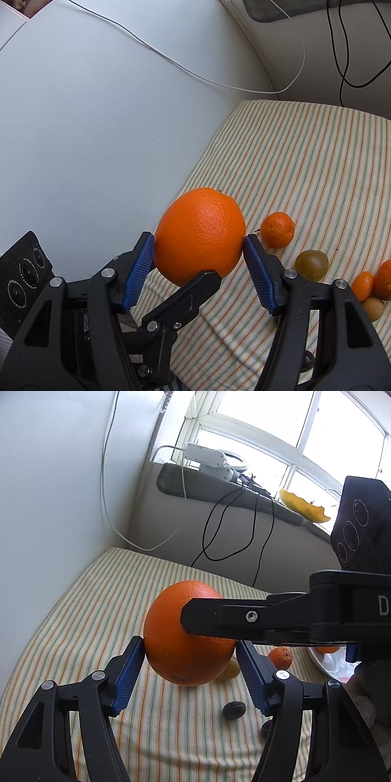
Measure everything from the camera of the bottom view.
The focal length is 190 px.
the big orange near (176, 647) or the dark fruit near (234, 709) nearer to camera The big orange.
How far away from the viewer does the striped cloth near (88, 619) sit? 0.211m.
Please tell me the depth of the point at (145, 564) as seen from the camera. 0.348m.
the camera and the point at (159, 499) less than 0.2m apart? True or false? False.
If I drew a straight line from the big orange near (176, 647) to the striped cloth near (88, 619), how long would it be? 0.175m.
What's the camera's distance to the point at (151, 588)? 0.299m.
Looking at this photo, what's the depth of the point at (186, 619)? 0.092m.
